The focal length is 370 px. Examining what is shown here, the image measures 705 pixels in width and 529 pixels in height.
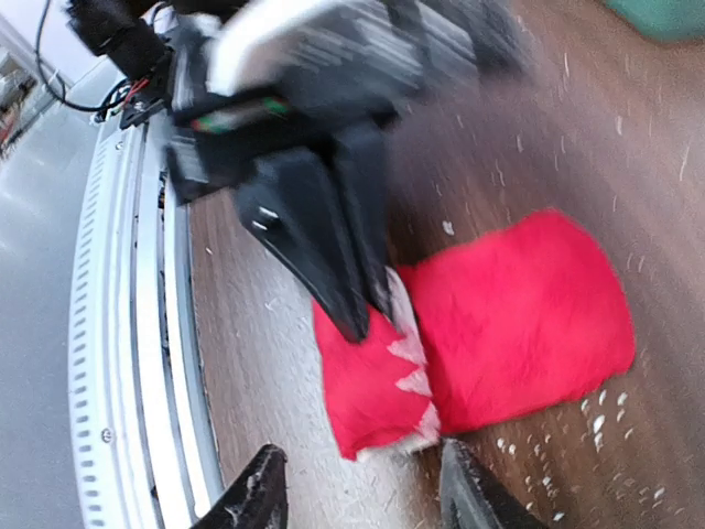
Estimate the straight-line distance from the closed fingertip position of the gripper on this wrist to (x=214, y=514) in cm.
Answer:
4.5

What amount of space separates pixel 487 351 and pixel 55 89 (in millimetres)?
766

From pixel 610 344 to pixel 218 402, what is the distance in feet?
0.65

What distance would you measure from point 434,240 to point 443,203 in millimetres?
22

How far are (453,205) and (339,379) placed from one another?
0.11 metres

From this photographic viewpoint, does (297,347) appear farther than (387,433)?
Yes

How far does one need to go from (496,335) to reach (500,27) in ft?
0.41

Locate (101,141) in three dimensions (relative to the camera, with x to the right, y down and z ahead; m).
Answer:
(-0.300, -0.141, 0.353)

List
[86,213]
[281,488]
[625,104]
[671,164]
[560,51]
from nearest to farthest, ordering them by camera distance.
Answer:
[281,488] < [671,164] < [625,104] < [560,51] < [86,213]

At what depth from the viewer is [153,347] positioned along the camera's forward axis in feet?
0.71

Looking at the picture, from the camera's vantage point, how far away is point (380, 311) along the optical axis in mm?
145

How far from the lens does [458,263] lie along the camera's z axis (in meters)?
0.17

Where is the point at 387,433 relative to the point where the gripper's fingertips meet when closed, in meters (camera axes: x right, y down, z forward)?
(0.009, 0.006, 0.030)

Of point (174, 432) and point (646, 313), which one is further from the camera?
point (174, 432)

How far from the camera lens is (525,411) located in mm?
140

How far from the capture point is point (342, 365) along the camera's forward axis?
0.465 ft

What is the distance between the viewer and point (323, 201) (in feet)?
0.41

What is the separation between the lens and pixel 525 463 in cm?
13.4

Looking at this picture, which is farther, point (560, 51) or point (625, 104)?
point (560, 51)

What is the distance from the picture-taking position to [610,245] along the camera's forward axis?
0.16 meters

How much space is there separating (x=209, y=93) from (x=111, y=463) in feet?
0.77

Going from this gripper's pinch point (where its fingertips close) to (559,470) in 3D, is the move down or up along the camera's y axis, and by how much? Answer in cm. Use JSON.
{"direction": "down", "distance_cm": 3.5}

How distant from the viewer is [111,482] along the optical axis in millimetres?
181

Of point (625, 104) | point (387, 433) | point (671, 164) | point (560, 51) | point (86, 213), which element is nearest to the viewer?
point (387, 433)

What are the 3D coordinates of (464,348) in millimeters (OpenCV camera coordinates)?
(45, 37, 151)

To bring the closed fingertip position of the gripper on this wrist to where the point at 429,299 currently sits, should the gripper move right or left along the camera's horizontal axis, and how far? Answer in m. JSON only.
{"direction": "right", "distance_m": 0.031}

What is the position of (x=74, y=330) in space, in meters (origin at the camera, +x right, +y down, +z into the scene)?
(-0.234, 0.056, 0.245)
